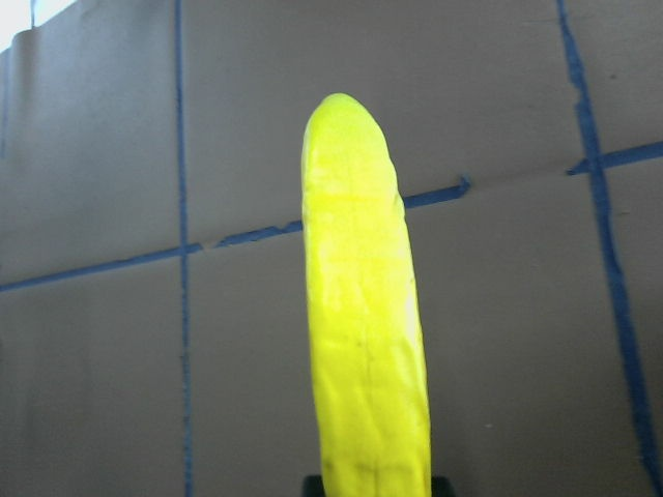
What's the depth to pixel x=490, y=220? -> approximately 35.8 cm
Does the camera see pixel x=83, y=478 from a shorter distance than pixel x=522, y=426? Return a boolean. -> false
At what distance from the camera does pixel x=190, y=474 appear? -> approximately 47.4 cm
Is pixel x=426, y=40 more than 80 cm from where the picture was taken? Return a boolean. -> false
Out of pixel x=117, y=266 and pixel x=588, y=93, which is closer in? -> pixel x=588, y=93
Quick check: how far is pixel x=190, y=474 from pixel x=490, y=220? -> approximately 37.6 cm
